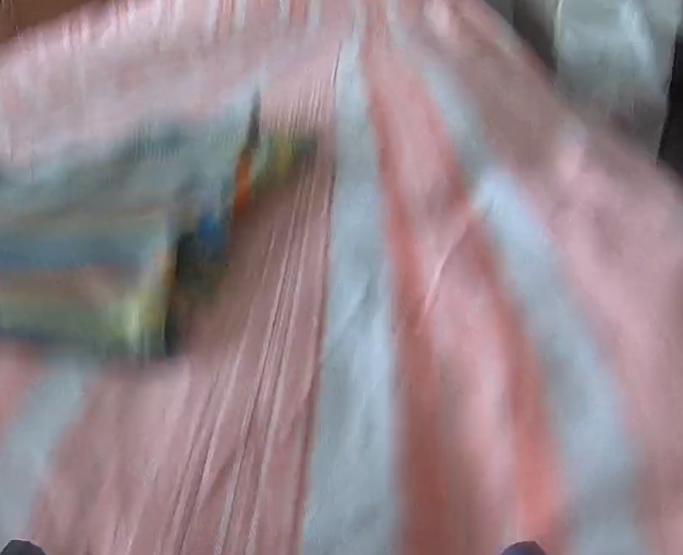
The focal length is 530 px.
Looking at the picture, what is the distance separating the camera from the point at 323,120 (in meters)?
0.390

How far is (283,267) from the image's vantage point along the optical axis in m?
0.230

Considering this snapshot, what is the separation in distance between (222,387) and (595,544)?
0.127m

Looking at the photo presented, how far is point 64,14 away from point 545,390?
6.552ft

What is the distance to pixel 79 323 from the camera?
0.648 feet

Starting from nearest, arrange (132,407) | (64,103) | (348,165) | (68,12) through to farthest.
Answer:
1. (132,407)
2. (348,165)
3. (64,103)
4. (68,12)

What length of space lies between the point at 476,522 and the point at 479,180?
0.209 m

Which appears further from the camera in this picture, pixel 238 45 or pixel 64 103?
pixel 238 45

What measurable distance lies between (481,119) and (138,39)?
122.6 centimetres

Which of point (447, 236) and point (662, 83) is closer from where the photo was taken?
point (447, 236)

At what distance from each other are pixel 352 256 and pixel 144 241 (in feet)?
0.334

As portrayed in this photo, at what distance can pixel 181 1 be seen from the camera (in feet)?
4.310

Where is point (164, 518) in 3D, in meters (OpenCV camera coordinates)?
(-0.048, 0.066, 0.127)

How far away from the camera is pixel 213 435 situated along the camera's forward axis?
0.153 m

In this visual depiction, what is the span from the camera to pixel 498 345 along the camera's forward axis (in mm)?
179

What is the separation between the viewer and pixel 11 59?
152.6cm

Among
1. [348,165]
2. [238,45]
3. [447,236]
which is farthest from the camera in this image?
[238,45]

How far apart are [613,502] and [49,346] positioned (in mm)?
209

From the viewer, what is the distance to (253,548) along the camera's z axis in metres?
0.119

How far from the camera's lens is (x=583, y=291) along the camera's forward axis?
0.200 metres

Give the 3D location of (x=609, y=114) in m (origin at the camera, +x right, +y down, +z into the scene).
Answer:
(0.776, -0.503, 1.335)

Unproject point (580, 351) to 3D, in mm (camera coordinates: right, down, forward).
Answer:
(86, 22, 173)

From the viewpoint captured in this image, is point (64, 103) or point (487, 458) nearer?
point (487, 458)
